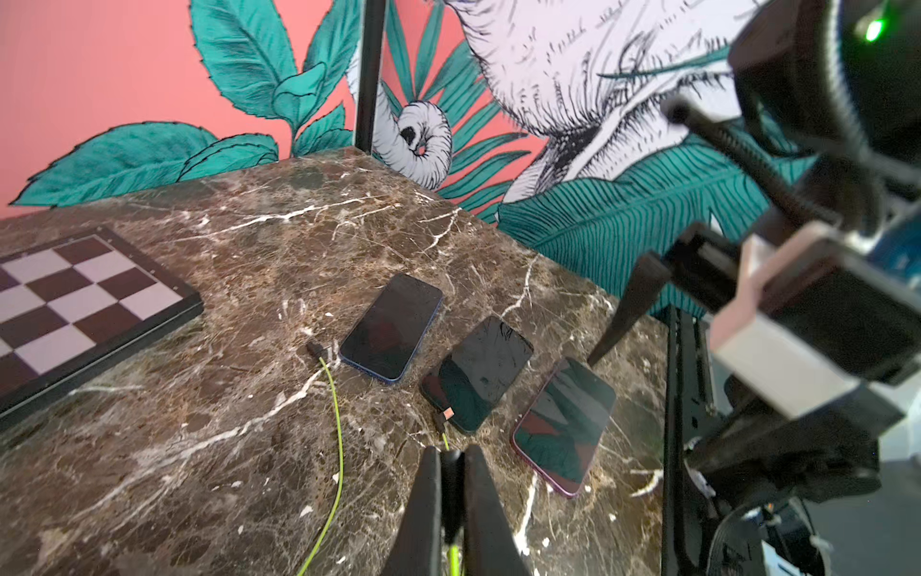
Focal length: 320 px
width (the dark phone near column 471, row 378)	72 millimeters
